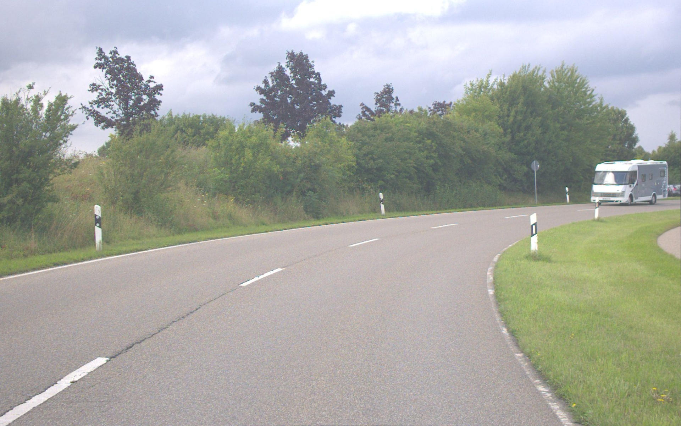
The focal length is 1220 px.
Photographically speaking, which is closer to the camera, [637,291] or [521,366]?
[521,366]

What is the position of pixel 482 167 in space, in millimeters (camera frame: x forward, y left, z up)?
(72279, -8557, 2468)

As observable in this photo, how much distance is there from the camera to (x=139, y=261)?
75.6 feet

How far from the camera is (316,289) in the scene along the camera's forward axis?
17916 mm

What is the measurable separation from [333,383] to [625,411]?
8.20ft

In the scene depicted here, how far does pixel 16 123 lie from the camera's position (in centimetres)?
2957

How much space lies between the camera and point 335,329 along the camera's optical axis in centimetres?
1304

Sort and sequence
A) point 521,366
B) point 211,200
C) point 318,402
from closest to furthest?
point 318,402, point 521,366, point 211,200

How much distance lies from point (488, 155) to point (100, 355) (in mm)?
62158

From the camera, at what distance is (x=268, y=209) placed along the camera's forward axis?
151 feet

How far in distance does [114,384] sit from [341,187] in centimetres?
4460

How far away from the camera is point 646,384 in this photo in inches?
361

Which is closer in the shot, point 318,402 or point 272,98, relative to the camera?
point 318,402

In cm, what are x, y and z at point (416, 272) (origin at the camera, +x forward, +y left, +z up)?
(2157, -140, -113)

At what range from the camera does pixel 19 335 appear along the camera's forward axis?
1208 centimetres

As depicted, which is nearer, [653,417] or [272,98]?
[653,417]

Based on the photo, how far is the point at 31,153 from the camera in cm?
2889

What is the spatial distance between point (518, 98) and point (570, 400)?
7155 centimetres

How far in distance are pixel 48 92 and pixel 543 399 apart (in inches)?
919

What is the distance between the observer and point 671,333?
12.9 meters

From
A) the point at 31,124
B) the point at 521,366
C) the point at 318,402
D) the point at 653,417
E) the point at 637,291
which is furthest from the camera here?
the point at 31,124

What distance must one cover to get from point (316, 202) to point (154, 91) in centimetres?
801

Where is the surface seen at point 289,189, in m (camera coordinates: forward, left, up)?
(49.09, 1.98, 0.79)
